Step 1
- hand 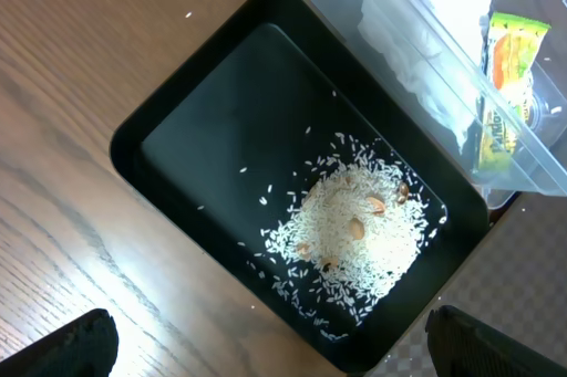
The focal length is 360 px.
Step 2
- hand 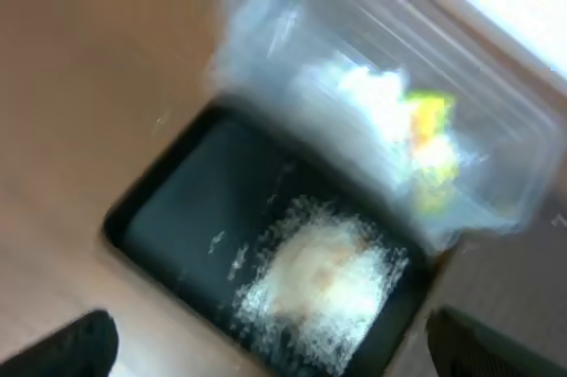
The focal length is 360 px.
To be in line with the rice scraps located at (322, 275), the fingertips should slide 5.3 centimeters to the right.
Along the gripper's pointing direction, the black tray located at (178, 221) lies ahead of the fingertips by 23.2 centimeters.
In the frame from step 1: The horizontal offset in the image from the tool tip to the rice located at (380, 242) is 10.1 centimeters to the right.
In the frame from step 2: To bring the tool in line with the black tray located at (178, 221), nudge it left.
